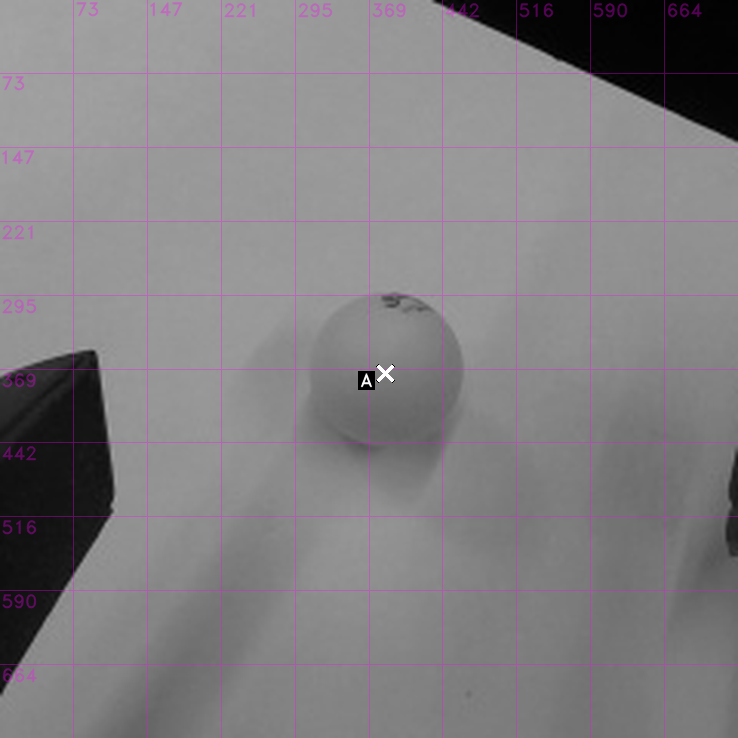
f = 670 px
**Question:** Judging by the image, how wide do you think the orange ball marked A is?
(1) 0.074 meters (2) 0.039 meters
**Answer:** 2

